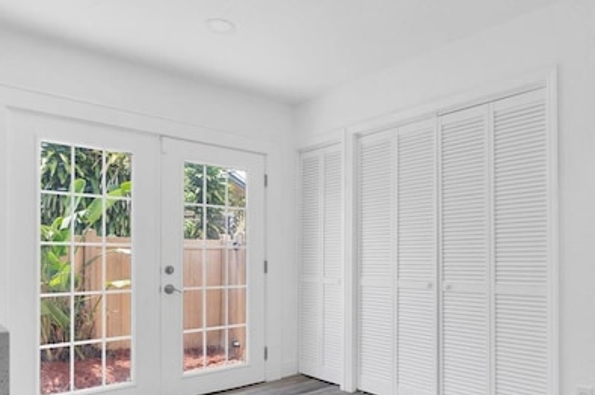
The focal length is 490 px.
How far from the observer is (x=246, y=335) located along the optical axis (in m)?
4.00

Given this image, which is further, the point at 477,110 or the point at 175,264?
the point at 175,264

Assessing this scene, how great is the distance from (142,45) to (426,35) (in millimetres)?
1815

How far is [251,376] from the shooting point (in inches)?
156

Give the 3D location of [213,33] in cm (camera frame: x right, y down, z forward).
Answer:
(-49, -99, 316)

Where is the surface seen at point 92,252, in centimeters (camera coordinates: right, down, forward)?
(-134, 38, 339)

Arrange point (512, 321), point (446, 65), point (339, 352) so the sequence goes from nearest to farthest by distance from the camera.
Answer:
point (512, 321) → point (446, 65) → point (339, 352)

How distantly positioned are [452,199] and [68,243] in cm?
251

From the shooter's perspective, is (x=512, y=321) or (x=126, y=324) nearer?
(x=512, y=321)

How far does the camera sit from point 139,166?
361 centimetres

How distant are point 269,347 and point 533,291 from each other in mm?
2309

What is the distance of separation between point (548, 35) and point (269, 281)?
2762 millimetres

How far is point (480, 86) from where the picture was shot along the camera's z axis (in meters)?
2.94

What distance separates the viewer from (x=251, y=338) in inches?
158

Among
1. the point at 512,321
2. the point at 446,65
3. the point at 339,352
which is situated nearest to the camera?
the point at 512,321

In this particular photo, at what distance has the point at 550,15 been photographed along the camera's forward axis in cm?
263

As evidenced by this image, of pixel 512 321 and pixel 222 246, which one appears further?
pixel 222 246

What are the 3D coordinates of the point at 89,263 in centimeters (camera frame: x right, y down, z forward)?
(-136, 45, 337)

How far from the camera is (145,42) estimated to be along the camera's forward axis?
3.32 meters

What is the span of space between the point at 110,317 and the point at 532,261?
276 centimetres

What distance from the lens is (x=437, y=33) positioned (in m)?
3.03

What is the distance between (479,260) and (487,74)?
3.73 feet

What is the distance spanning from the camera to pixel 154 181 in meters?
3.65
